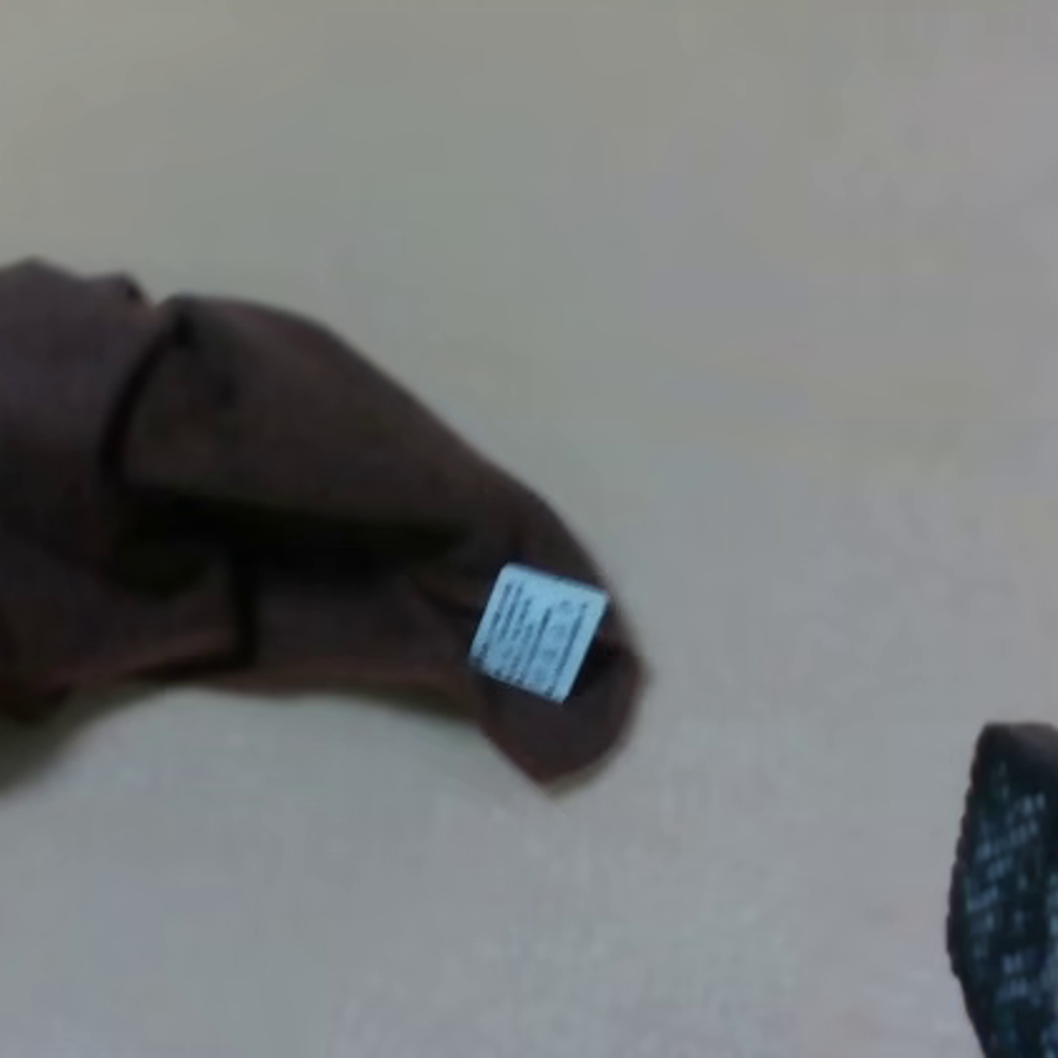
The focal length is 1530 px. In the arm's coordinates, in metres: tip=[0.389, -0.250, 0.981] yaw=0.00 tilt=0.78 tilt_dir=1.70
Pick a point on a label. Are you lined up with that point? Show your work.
Label: at (539, 632)
Spot straight below the gripper: (442, 979)
Error right in the picture ≈ 0.026 m
Error up in the picture ≈ 0.074 m
Picture right, in the arm's axes = (cos(yaw), sin(yaw)) = (cos(0.00), sin(0.00)) = (1.000, 0.000)
Picture up, in the arm's axes = (-sin(yaw), cos(yaw)) = (0.000, 1.000)
Move = error right × picture right + error up × picture up = 0.026 × (1.000, 0.000) + 0.074 × (0.000, 1.000) = (0.026, 0.074) m
New position = tip + move = (0.389, -0.250) + (0.026, 0.074) = (0.415, -0.176) m
Distance to move = √(0.026² + 0.074²) = 0.078 m
Lined up (within 0.02 m)? 0.078 ≥ 0.02, so no
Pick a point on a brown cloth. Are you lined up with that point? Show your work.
Brown cloth: at (124, 531)
Spot straight below the gripper: (442, 979)
Error right in the picture ≈ -0.068 m
Error up in the picture ≈ 0.095 m
Picture right, in the arm's axes = (cos(yaw), sin(yaw)) = (cos(0.00), sin(0.00)) = (1.000, 0.000)
Picture up, in the arm's axes = (-sin(yaw), cos(yaw)) = (0.000, 1.000)
Move = error right × picture right + error up × picture up = -0.068 × (1.000, 0.000) + 0.095 × (0.000, 1.000) = (-0.068, 0.095) m
New position = tip + move = (0.389, -0.250) + (-0.068, 0.095) = (0.321, -0.155) m
Distance to move = √((-0.068)² + 0.095²) = 0.117 m
Lined up (within 0.02 m)? 0.117 ≥ 0.02, so no
